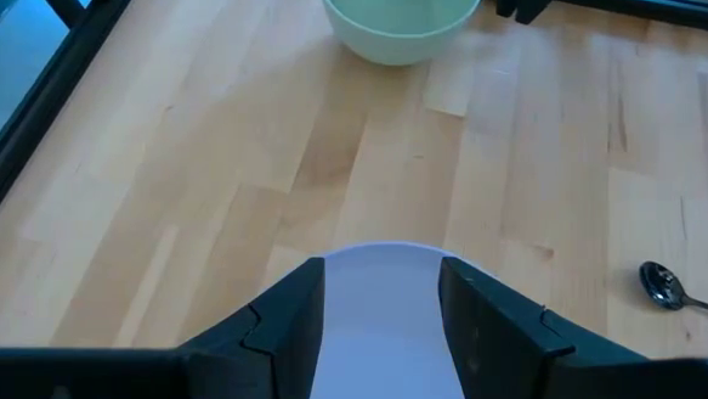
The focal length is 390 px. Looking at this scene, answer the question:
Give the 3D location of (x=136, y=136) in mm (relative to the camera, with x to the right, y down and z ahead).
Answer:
(-210, -60, 375)

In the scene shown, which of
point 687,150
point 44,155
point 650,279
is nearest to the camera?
point 650,279

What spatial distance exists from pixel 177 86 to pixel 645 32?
0.527 meters

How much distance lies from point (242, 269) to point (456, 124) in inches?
9.74

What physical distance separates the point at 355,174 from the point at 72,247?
9.98 inches

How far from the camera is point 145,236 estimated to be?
1.102 feet

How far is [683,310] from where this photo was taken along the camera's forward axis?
1.080 ft

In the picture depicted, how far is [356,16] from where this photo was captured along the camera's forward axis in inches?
17.68

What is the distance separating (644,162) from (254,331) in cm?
44.7

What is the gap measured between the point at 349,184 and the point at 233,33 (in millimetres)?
222

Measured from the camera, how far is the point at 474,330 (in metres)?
0.083

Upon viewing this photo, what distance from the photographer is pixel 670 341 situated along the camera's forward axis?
31.8 centimetres

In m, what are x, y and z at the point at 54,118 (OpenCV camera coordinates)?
(-0.293, -0.079, 0.378)

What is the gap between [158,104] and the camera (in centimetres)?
39.2

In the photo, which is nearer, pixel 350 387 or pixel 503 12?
pixel 350 387

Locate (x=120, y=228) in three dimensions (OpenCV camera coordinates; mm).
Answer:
(-204, 25, 338)

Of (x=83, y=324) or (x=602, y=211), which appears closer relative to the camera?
(x=83, y=324)

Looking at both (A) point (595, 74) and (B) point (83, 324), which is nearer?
(B) point (83, 324)

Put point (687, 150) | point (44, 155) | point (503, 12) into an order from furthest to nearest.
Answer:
point (503, 12) > point (687, 150) > point (44, 155)

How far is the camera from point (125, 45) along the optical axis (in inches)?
16.51

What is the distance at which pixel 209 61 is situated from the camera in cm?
41.7

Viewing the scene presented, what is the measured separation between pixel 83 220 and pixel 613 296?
1.519ft

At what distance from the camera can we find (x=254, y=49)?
1.399 feet
